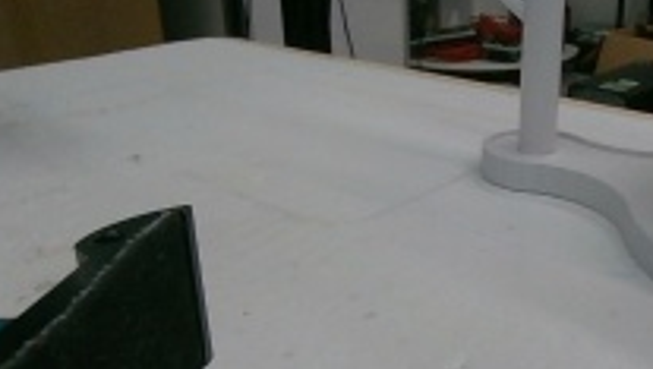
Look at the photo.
Which is closest to the camera between the surface at (11, 159) and the surface at (301, 193)?

That would be the surface at (301, 193).

Estimate the real-world distance between the surface at (171, 1) and the surface at (367, 247).

266.6cm or so.

How far off is the surface at (209, 184) from whoever took this picture?

Maybe 37.3cm.

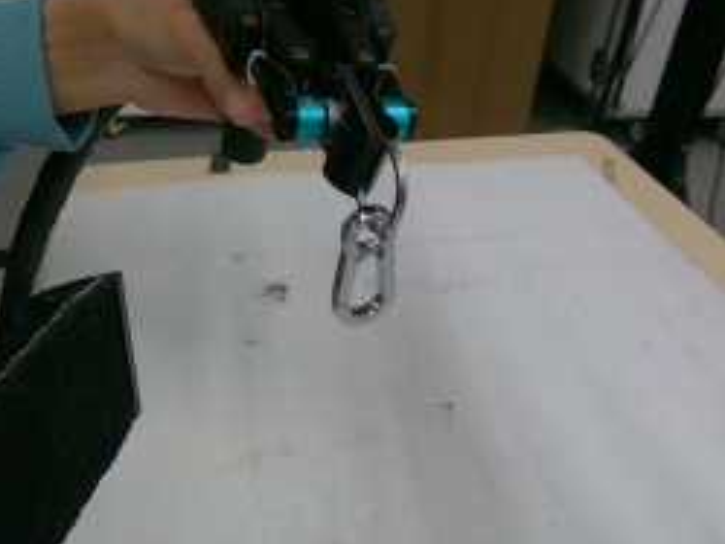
Which is closest to the camera between the surface at (18, 42) and the surface at (147, 429)?

That would be the surface at (18, 42).

Estimate the real-world distance between the surface at (377, 231) and the surface at (144, 312).

29.8cm or so.

How far off is the surface at (708, 370) from whoever took this picture?

Maybe 41.5cm.

